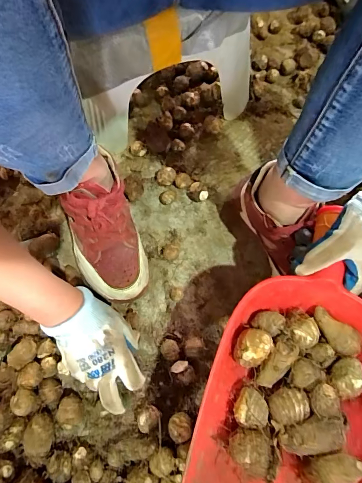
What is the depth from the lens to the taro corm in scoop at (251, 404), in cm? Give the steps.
Edges: (251, 385), (251, 429)
Physical span parallel to the image plane: about 4.4 cm
Span in pixels = 429 - 385 = 44 px
Focal length: about 330 px
Distance = focal length * physical span / span in pixels = 330 * 4.4 / 44 = 33.0 cm
